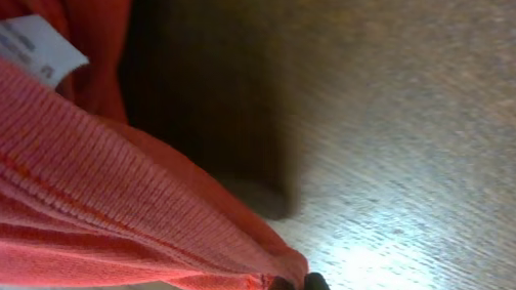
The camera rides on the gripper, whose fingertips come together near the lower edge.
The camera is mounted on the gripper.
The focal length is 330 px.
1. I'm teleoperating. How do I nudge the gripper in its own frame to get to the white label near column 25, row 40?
left: 7.2 cm, up: 6.5 cm and forward: 2.1 cm
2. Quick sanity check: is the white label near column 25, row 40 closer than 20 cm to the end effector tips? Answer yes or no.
yes
